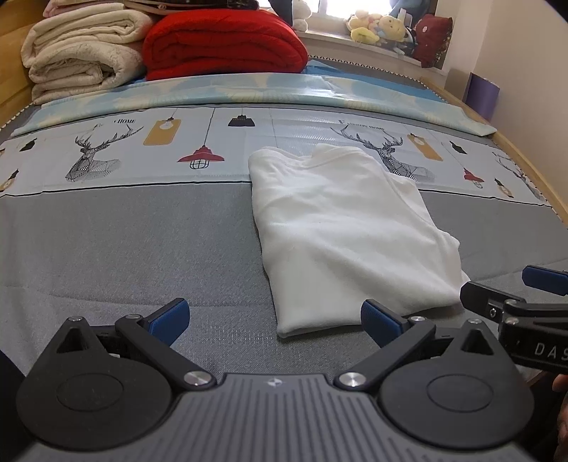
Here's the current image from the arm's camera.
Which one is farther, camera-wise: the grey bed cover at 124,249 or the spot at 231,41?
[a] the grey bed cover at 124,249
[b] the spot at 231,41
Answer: b
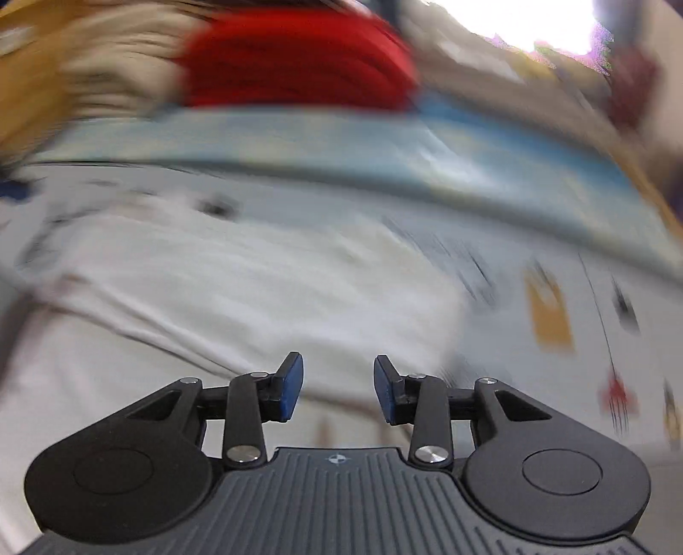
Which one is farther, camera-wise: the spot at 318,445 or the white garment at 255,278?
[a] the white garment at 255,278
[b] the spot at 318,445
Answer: a
